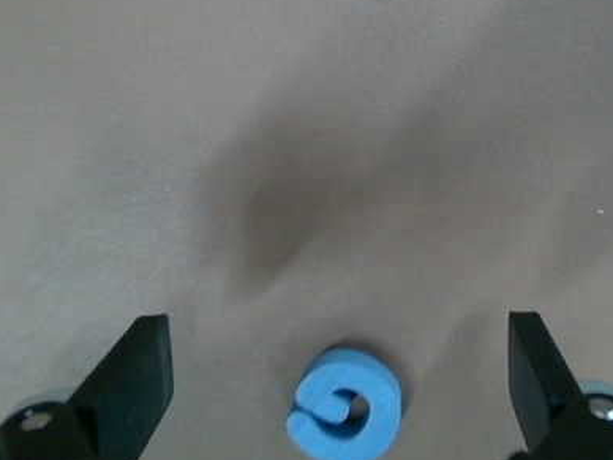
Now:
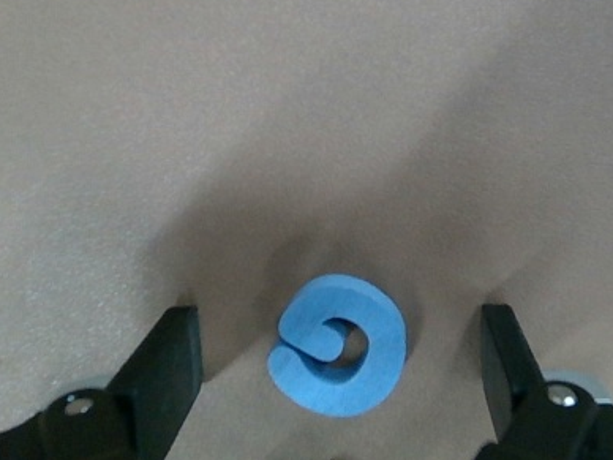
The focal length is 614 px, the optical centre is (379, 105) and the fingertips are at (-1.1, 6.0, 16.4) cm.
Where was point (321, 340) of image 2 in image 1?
[330, 407]
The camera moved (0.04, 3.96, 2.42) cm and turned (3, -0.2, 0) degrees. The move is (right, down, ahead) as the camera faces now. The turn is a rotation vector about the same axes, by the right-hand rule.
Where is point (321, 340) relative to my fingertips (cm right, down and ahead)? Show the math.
In image 1: (330, 407)
Lens distortion: small
With the camera's turn undone = (330, 407) rotated by (-3, 0.2, 0) degrees = (331, 448)
Parallax in y = 448 - 340 = 108 px
Pixels from centre = 448 - 105 = 343 px
Depth = (focal length · move down - pixels from centre · move ahead) / parallax = (614 · 3.96 - 343 · 2.42) / 108 = (2431.44 - 830.06) / 108 = 1601.38 / 108 = 14.8 cm
Right of the camera = (x - centre x) · depth / focal length = (321 - 379) · 14.8 / 614 = -1.4 cm
Down from the camera = (y - centre y) · depth / focal length = (340 - 105) · 14.8 / 614 = 5.7 cm
From the fingertips = (right, down, depth) - fingertips = (-1.4, 5.7, 14.8) - (-1.1, 6.0, 16.4) = (-0.3, -0.3, -1.6) cm
Between the fingers? yes
